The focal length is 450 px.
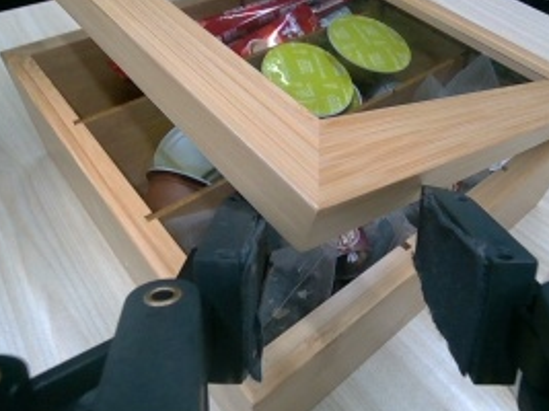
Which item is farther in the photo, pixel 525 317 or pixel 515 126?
pixel 515 126

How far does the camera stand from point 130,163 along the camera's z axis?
0.241 m

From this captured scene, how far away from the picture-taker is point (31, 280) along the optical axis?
0.791 feet

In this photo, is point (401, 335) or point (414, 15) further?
point (414, 15)

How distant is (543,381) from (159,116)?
0.208 metres

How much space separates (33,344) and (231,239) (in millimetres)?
185

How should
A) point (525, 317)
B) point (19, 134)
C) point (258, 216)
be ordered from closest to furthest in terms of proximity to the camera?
point (525, 317), point (258, 216), point (19, 134)

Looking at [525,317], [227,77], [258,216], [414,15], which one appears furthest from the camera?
[414,15]

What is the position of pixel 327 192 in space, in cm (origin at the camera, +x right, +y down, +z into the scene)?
(1.0, -0.3, 8.5)

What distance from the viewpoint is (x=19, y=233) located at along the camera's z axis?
0.260 meters

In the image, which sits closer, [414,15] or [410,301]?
[410,301]

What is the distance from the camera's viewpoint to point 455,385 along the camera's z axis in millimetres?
209

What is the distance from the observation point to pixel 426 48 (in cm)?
27.3

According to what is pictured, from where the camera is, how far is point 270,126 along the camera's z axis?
98mm

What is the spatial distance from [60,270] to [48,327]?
3.2 centimetres

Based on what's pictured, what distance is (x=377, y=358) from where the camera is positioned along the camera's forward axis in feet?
0.713

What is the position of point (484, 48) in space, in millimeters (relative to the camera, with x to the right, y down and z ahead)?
(124, -93, 253)

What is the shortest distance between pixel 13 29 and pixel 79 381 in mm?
425

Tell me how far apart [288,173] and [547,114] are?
15.6 cm

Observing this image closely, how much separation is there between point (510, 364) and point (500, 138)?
0.340ft

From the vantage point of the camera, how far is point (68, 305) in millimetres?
233

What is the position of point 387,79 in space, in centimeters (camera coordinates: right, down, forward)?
(6.6, -7.3, 25.3)

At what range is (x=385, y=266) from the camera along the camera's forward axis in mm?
162
